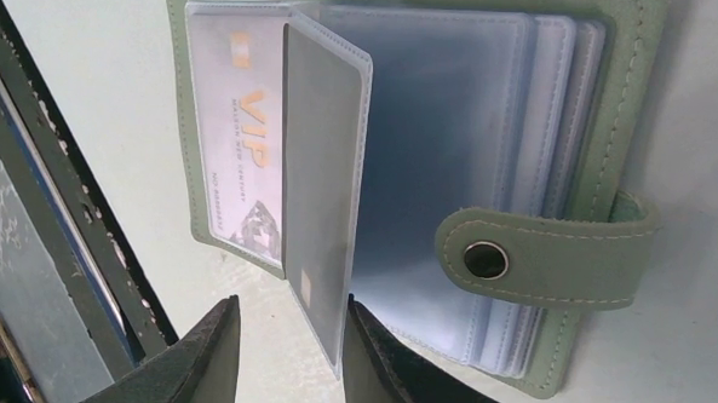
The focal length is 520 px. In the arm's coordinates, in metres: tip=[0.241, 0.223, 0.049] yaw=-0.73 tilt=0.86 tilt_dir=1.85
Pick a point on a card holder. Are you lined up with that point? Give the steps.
Card holder: pixel (578, 255)
Spot straight below the gripper: (316, 294)
Error right in the picture ≈ 0.064 m
Error up in the picture ≈ 0.035 m
Picture right, in the arm's axes = (cos(yaw), sin(yaw)) = (cos(-0.73), sin(-0.73)) = (0.745, -0.667)
Picture up, in the arm's axes = (-sin(yaw), cos(yaw)) = (0.667, 0.745)
Move = error right × picture right + error up × picture up = 0.064 × (0.745, -0.667) + 0.035 × (0.667, 0.745) = (0.071, -0.017) m
Target = tip + move = (0.241, 0.223) + (0.071, -0.017) = (0.312, 0.206) m
Distance to move = √(0.071² + (-0.017)²) = 0.073 m
Lined up (within 0.02 m)? 0.073 ≥ 0.02, so no
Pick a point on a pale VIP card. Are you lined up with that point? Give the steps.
Pale VIP card: pixel (235, 41)
Spot straight below the gripper: (316, 294)
Error right in the picture ≈ -0.054 m
Error up in the picture ≈ 0.067 m
Picture right, in the arm's axes = (cos(yaw), sin(yaw)) = (cos(-0.73), sin(-0.73)) = (0.745, -0.667)
Picture up, in the arm's axes = (-sin(yaw), cos(yaw)) = (0.667, 0.745)
Move = error right × picture right + error up × picture up = -0.054 × (0.745, -0.667) + 0.067 × (0.667, 0.745) = (0.004, 0.086) m
Target = tip + move = (0.241, 0.223) + (0.004, 0.086) = (0.245, 0.309) m
Distance to move = √(0.004² + 0.086²) = 0.086 m
Lined up (within 0.02 m)? 0.086 ≥ 0.02, so no
